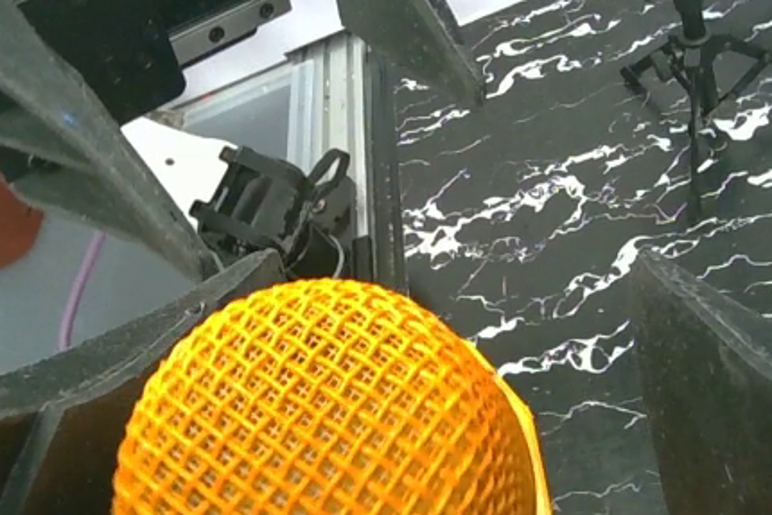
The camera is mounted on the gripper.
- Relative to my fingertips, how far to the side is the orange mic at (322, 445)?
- 14 mm to the left.
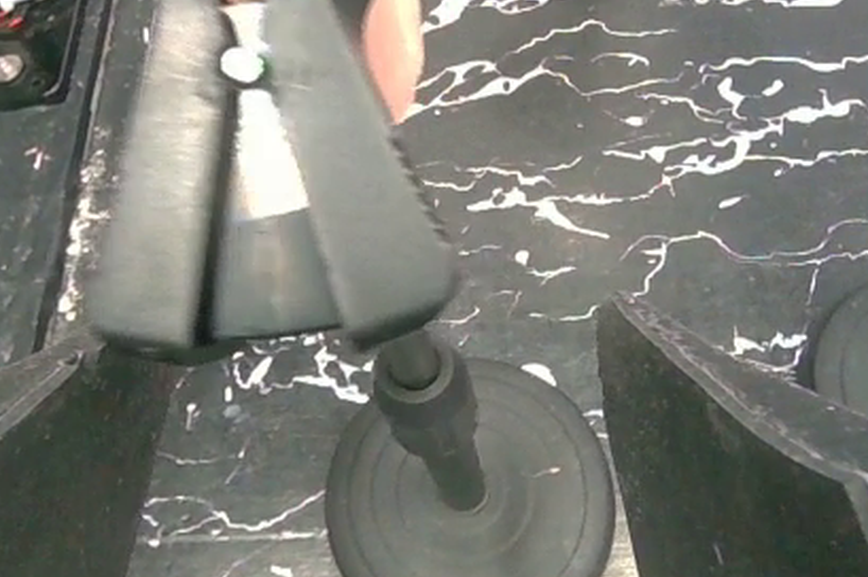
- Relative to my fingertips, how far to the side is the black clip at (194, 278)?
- 18 mm to the left.
